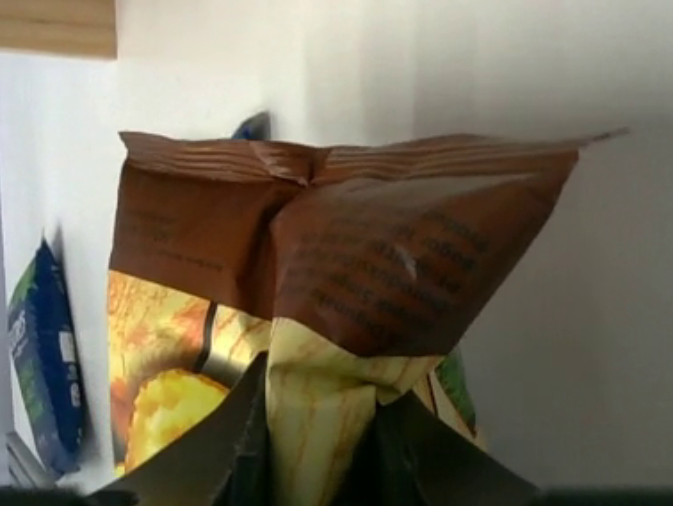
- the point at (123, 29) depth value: 44.4 cm.
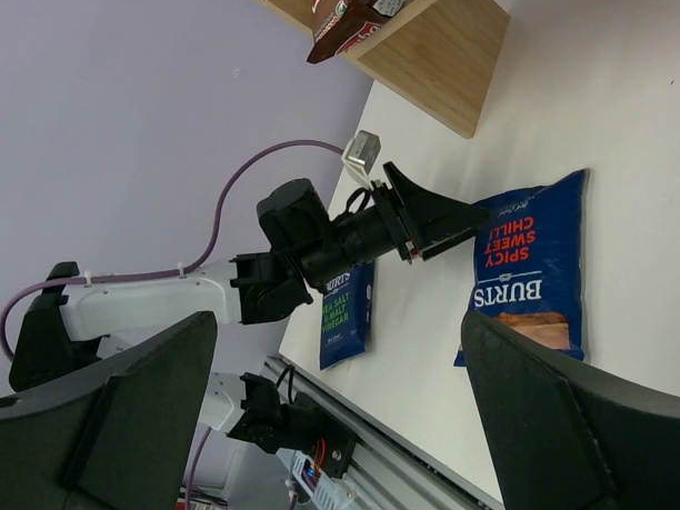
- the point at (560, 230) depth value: 40.9 cm.
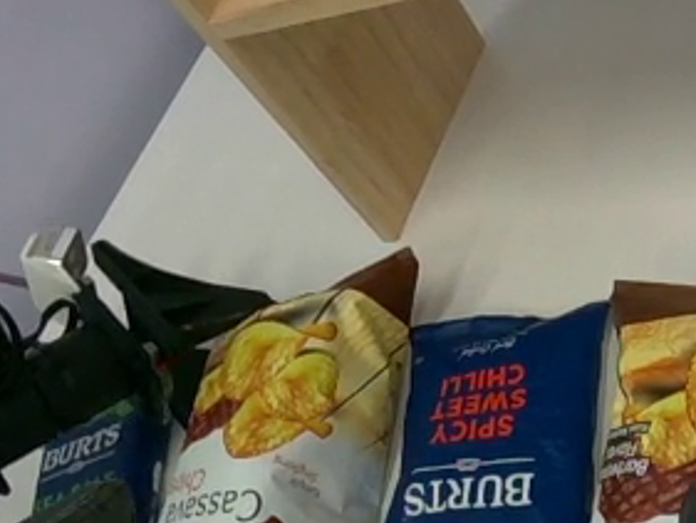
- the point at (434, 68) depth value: 74.8 cm.
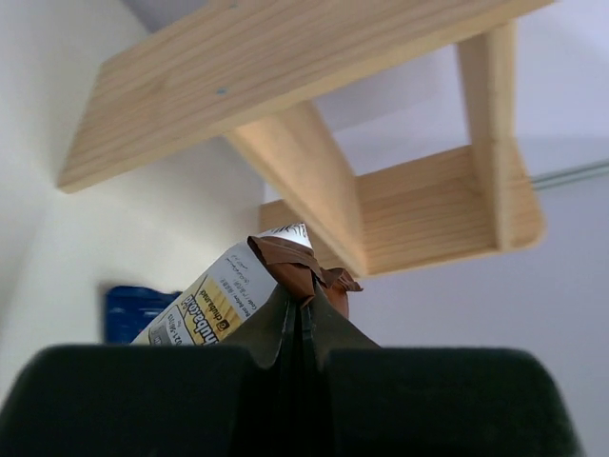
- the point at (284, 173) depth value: 39.0 cm.
